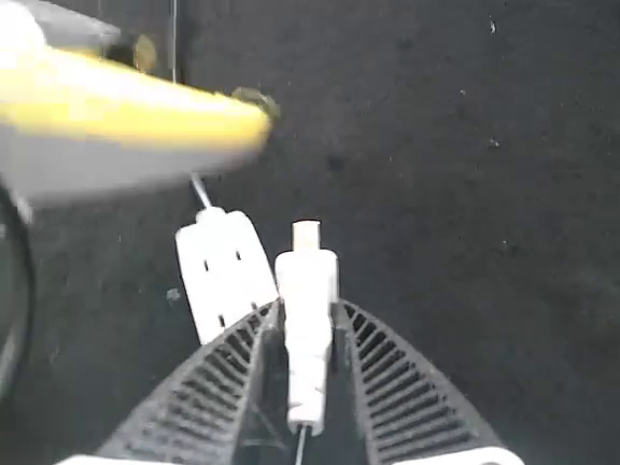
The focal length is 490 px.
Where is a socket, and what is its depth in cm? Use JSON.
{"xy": [224, 270], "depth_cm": 17.6}
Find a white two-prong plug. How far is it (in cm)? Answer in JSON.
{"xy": [307, 324], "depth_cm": 11.8}
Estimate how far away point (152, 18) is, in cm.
22.8
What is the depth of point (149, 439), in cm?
8.2
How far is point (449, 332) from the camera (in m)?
0.185
